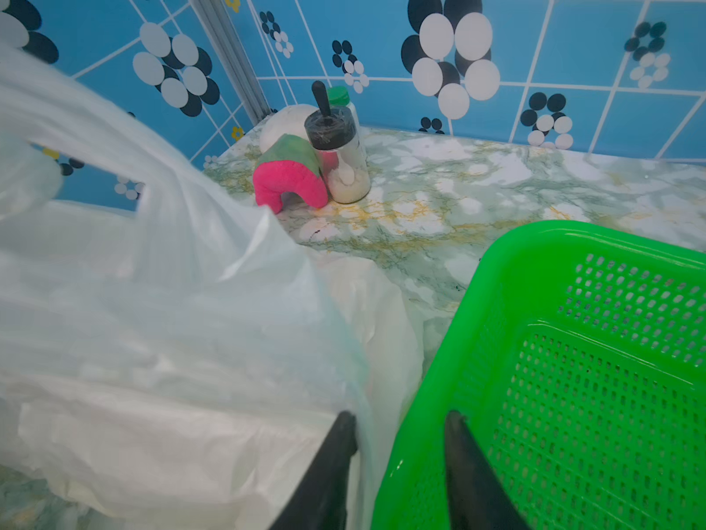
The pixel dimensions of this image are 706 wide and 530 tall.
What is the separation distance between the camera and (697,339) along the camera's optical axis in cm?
18.9

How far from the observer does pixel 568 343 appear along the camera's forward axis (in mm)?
248

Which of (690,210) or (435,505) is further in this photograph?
(690,210)

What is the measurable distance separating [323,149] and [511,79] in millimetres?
295

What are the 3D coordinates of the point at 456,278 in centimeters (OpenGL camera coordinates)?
(11.9, -1.5, -32.1)

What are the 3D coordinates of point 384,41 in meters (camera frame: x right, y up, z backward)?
(0.053, 0.343, -0.471)

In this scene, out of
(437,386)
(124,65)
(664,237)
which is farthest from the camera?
(124,65)

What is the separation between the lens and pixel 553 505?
0.195 metres

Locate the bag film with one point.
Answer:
[133,321]

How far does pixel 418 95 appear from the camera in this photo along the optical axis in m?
0.500

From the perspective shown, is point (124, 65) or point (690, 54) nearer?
point (690, 54)

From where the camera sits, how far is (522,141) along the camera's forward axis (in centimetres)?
44.7

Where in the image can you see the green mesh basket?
(592, 234)

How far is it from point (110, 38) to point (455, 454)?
715 millimetres

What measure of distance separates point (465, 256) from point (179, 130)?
60.9cm

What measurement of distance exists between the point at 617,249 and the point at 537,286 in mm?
65

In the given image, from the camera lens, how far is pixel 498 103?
0.431 meters

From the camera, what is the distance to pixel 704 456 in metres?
0.179

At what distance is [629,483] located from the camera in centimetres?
18.7
